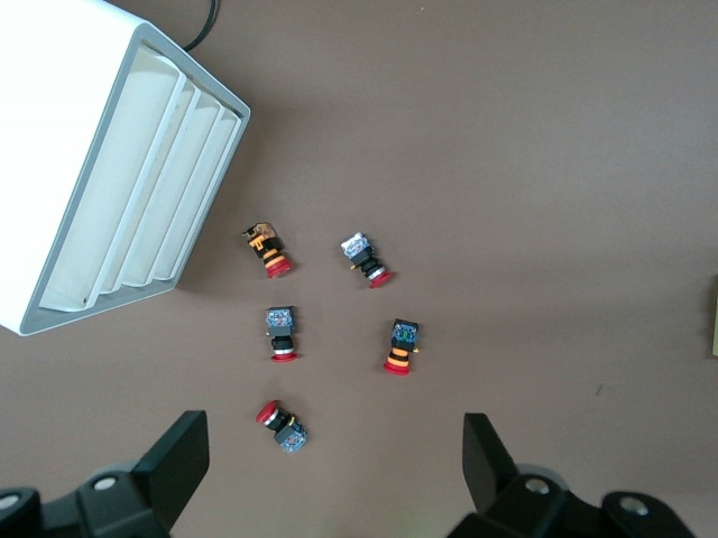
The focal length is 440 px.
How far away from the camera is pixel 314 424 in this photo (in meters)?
0.665

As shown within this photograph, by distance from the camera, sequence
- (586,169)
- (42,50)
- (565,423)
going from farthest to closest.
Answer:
(565,423)
(586,169)
(42,50)

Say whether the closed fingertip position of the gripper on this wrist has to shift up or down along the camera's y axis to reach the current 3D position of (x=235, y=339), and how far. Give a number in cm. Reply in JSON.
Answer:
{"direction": "down", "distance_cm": 3.6}

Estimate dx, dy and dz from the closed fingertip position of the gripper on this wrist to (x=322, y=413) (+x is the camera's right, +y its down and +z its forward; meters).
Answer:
(-0.051, 0.150, 0.498)

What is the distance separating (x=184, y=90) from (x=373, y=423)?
20.06 inches

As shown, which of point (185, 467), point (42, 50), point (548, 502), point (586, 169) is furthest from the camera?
point (586, 169)

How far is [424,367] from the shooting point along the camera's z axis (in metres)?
0.647

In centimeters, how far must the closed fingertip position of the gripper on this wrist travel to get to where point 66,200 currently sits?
31.6

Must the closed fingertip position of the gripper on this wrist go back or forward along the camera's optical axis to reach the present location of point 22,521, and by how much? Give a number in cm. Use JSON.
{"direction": "back", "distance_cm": 6.9}

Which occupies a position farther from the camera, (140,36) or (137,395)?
(137,395)

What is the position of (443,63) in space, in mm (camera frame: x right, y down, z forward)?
(112, -290, 595)

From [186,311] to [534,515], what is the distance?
2.079ft

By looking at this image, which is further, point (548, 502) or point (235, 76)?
point (235, 76)

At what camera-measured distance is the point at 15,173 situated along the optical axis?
0.346 metres

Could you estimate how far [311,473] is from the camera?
2.215 ft

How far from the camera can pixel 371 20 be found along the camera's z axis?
1.940 ft

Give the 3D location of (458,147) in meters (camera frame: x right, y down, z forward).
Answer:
(0.134, -0.177, 0.607)

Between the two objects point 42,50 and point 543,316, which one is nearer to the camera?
point 42,50

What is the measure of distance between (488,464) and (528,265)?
54.9cm

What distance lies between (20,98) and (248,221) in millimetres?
316

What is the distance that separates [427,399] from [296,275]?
271 mm

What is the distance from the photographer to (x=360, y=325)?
2.111 feet

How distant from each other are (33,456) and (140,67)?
26.13 inches

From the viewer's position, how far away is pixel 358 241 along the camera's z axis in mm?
603

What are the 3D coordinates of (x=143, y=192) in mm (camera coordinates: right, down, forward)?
(-228, -85, 449)

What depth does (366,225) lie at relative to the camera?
62.6 cm

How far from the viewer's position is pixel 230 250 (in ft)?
2.093
